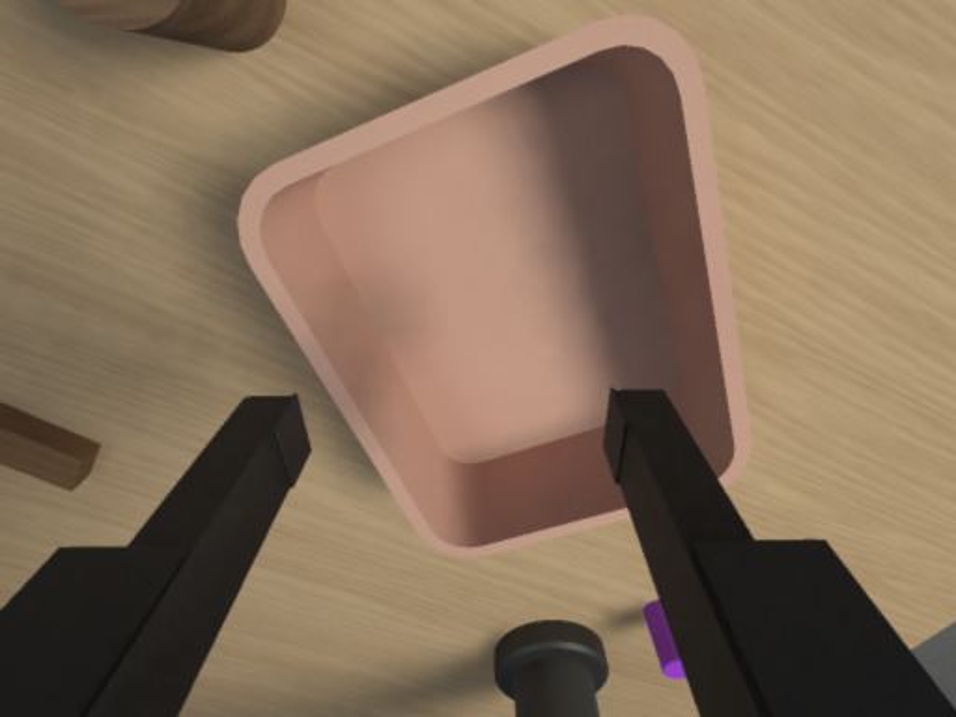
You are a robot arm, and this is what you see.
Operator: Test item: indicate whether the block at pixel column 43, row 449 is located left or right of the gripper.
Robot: left
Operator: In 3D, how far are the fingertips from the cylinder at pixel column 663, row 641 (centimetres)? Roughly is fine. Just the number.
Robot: 30
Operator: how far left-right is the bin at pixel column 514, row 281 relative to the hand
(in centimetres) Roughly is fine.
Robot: right by 2
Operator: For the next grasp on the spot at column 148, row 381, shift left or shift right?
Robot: left
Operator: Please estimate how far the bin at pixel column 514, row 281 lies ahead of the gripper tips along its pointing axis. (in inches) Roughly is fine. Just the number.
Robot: 5
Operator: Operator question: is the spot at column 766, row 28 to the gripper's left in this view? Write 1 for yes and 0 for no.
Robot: 0
